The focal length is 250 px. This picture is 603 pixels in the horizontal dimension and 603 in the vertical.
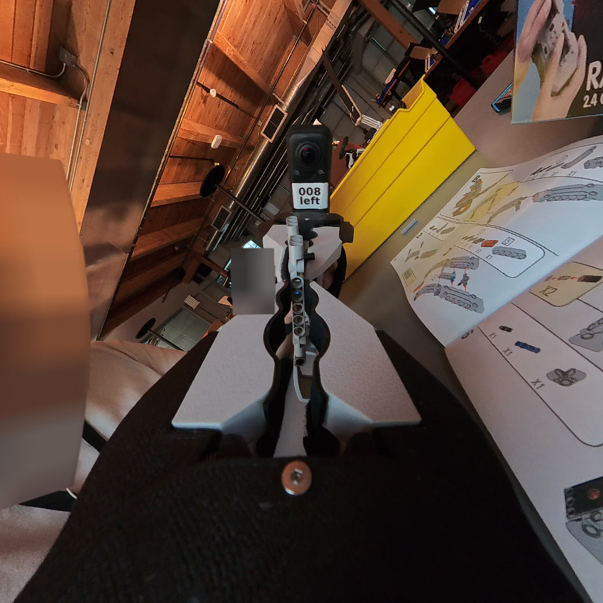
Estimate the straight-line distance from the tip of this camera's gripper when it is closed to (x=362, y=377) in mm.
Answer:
88

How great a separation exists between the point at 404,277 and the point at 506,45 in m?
3.738

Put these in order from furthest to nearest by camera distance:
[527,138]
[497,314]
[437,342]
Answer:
[527,138]
[437,342]
[497,314]

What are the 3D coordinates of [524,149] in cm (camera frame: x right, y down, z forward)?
(18.6, -12.7, 21.1)

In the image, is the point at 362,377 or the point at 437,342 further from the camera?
the point at 437,342

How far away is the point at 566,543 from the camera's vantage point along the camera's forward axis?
0.067 m

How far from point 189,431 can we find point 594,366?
125 mm

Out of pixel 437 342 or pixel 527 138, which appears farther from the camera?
pixel 527 138

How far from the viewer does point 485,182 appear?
9.09 inches

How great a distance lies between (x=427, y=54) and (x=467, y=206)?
4.535 metres

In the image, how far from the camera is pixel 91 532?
46 millimetres

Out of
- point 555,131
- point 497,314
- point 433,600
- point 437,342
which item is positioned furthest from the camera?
point 555,131

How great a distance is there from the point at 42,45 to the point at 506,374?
3777 millimetres

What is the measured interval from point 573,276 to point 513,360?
43mm

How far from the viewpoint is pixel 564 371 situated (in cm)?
8.8

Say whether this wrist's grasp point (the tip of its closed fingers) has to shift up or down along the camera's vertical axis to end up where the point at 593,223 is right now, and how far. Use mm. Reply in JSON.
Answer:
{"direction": "up", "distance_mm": 22}

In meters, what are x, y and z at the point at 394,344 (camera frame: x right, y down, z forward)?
(0.033, 0.015, 0.088)

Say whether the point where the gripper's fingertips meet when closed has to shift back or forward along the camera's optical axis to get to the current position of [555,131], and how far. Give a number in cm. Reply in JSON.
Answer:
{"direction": "forward", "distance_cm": 3.8}

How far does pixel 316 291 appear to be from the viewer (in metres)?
0.119

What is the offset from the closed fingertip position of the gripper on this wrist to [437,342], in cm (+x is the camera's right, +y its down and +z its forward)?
(8.7, 3.9, 0.6)

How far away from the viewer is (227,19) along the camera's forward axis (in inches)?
145.28

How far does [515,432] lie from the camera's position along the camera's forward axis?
90 mm

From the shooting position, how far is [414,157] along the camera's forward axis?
31.2 centimetres

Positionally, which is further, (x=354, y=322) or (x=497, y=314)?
(x=497, y=314)

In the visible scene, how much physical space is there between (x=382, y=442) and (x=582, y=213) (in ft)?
0.475

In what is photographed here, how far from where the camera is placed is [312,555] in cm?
4.1

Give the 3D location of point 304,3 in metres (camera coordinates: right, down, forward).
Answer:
(0.062, -5.612, 4.771)
